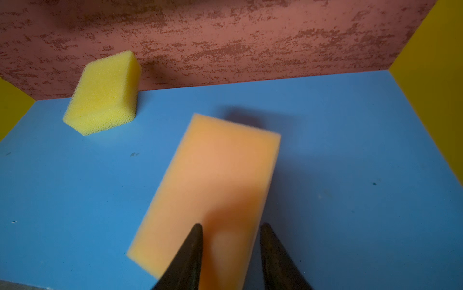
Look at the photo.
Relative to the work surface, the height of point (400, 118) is 0 cm.
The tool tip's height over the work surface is 3 cm.
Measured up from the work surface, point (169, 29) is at 2 cm.
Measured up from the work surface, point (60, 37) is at 3 cm.
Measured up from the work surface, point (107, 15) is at 5 cm.
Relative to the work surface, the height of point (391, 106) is 0 cm.
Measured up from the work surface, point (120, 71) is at 2 cm.
